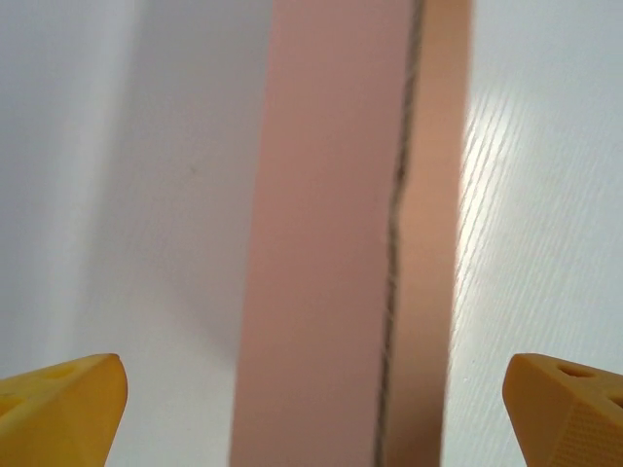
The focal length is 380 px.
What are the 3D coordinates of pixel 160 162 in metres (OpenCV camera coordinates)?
(-0.069, -0.033, 0.178)

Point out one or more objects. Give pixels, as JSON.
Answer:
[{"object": "box", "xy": [331, 253]}]

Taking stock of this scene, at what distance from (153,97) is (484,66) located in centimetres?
16.0

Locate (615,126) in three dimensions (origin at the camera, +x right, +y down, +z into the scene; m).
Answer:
(0.158, -0.055, 0.194)

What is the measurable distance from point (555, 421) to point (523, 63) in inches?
6.91

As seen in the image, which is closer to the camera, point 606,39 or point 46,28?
point 46,28

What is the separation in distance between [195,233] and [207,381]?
7.3 centimetres

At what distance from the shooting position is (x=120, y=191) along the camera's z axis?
0.581 ft

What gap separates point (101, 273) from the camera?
0.179m

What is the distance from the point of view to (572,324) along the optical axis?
0.200 metres

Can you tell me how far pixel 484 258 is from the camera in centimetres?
19.3

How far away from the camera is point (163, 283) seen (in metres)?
0.182

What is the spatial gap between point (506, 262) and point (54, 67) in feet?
0.772

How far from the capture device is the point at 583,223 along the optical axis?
0.196 metres

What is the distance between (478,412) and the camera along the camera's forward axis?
199 millimetres

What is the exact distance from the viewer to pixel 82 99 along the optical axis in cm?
17.3
